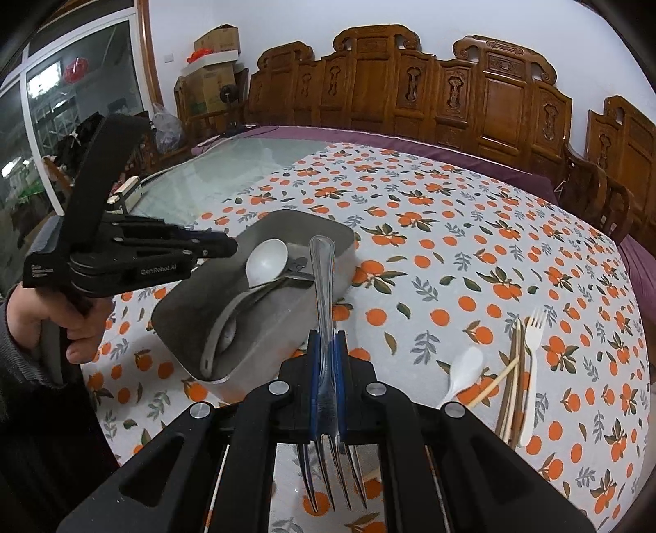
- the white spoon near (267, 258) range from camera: 11.1 inches
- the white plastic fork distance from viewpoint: 7.1 inches
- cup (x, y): Not in the image
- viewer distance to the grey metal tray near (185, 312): 9.4 inches
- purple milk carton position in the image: Purple milk carton not visible
